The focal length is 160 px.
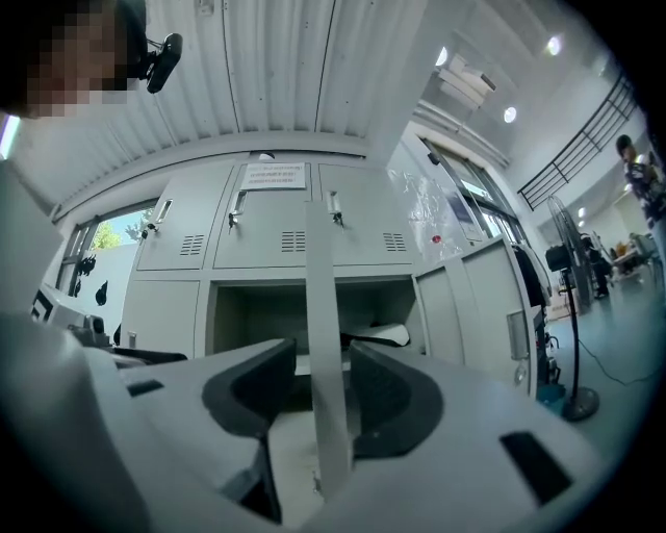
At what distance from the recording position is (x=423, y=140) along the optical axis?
2738 millimetres

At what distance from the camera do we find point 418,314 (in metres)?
0.419

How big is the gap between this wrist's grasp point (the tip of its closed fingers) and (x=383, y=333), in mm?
467

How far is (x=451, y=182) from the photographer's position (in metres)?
1.538

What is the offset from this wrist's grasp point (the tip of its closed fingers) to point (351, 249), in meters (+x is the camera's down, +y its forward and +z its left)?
(-0.099, 0.312, -0.072)

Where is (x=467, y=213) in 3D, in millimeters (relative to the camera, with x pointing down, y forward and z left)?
(-550, 1286, -1476)

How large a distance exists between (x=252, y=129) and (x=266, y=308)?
1597mm

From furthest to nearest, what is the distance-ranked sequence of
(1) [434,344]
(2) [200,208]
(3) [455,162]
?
(3) [455,162] > (2) [200,208] > (1) [434,344]

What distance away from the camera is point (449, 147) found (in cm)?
280.5

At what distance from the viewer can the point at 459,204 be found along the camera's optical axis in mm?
1324

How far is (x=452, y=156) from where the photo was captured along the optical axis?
9.507ft

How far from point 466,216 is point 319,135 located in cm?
165.5

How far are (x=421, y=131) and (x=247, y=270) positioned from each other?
443.7 centimetres

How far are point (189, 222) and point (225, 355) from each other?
512mm

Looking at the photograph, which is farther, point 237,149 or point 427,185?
point 237,149

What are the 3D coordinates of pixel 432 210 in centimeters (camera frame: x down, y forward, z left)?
(-25.7, 62.8, -48.7)

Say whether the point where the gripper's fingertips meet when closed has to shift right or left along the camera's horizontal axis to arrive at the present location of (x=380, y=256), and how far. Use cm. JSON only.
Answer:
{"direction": "right", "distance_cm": 15.4}

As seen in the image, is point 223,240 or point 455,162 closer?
point 223,240

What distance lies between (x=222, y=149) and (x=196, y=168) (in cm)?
98.4

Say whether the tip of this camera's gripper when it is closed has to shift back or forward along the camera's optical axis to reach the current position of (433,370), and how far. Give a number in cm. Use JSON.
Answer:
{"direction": "back", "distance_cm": 5.6}

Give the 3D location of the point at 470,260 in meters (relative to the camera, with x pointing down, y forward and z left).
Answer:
(-0.012, 0.283, -0.325)

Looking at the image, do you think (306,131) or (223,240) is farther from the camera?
(306,131)

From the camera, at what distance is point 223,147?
1.057 meters

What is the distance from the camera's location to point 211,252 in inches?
14.12

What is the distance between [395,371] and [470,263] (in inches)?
14.69

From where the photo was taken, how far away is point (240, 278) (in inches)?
13.66

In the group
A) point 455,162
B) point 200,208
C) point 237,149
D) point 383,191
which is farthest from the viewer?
point 455,162
